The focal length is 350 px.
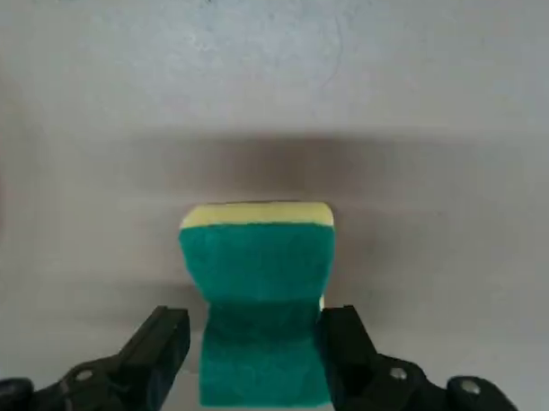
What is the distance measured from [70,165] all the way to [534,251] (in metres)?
0.240

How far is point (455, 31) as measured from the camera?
15.1 cm

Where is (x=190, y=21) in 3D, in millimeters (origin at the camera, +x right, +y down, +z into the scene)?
(-37, -81, 154)

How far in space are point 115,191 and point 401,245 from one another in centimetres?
14.8

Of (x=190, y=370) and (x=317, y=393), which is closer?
(x=317, y=393)

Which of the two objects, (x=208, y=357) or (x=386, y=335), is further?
(x=386, y=335)

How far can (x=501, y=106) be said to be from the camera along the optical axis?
15.9 centimetres

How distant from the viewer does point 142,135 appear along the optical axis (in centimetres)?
16.8

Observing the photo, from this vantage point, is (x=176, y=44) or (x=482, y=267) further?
(x=482, y=267)

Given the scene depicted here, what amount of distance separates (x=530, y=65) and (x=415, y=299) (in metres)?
0.125

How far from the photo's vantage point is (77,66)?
16.0 centimetres

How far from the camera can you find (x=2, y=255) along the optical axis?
187 millimetres

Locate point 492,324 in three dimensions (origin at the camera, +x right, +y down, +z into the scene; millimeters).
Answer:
(121, 66, 189)

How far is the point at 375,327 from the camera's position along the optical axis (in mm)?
191

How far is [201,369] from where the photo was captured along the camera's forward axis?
0.163 metres

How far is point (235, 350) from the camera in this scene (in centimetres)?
15.8

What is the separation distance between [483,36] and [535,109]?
42mm

